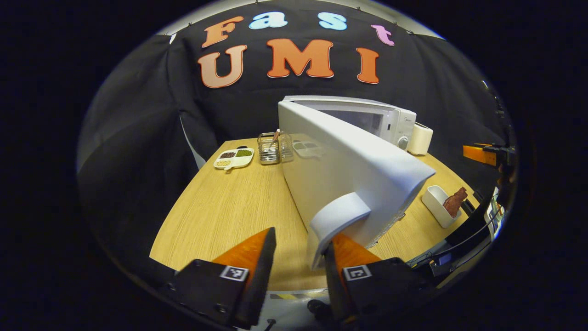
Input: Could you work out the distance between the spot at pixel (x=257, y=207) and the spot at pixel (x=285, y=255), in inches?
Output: 6.3 in.
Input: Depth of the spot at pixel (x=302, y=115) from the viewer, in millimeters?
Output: 199 mm.
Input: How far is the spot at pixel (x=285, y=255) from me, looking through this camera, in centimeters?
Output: 23.5 cm.
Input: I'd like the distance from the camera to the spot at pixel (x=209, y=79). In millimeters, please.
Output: 602 mm.
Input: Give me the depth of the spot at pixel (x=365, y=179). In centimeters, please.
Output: 9.8 cm.
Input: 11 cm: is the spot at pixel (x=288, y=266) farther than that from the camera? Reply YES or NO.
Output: YES.
